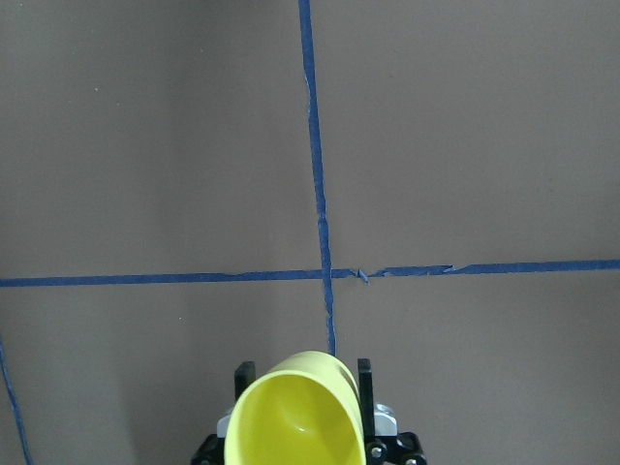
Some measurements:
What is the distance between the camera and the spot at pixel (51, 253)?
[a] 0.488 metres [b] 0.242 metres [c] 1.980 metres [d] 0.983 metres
a
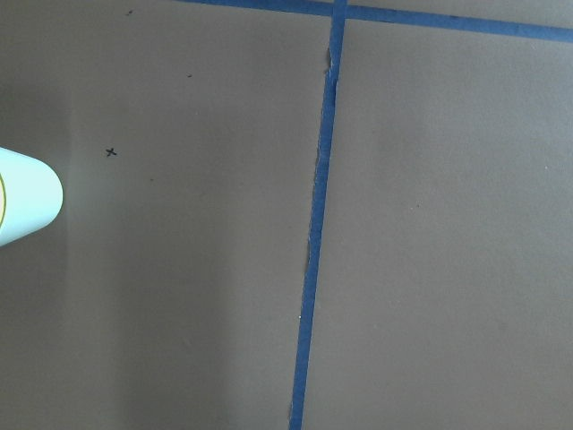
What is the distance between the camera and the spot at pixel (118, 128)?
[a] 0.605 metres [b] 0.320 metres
b
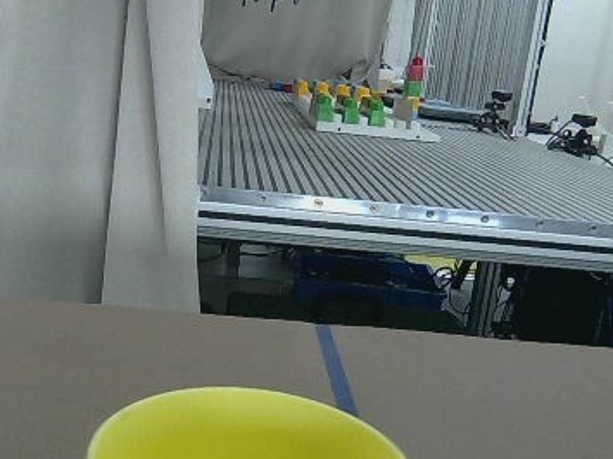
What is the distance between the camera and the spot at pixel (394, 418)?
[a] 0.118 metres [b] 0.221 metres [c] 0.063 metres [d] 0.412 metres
d
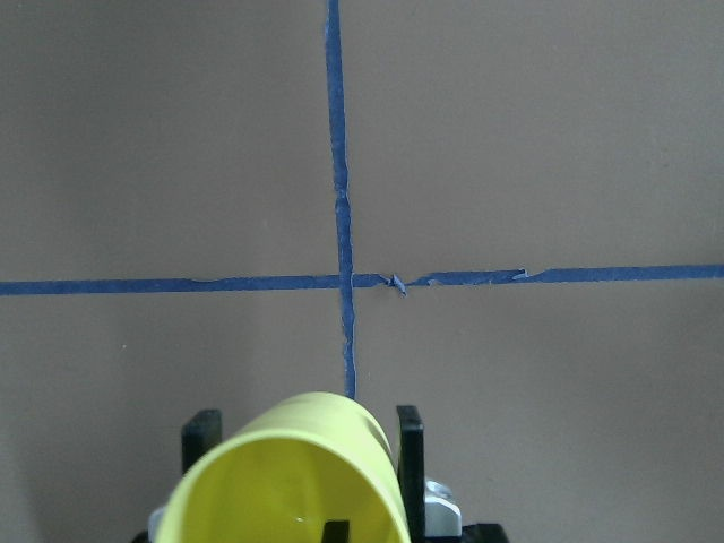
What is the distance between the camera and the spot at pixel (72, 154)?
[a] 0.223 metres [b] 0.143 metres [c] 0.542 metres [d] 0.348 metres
d
